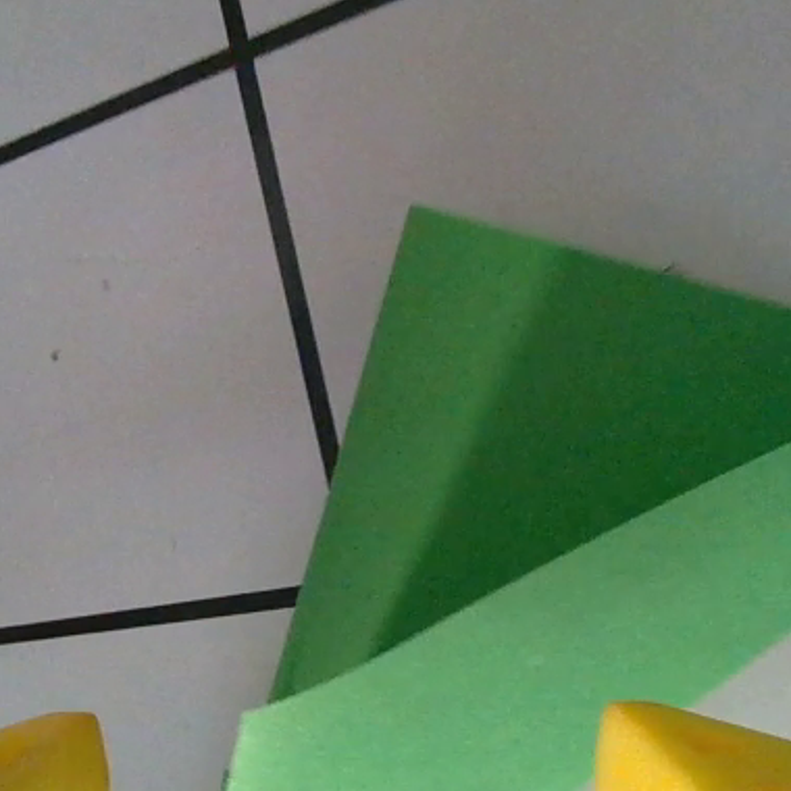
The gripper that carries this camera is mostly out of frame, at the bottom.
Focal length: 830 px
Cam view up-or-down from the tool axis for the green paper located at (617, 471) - Up.
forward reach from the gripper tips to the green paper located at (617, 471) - 4.8 cm.
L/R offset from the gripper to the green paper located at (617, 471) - Right: 4.4 cm.
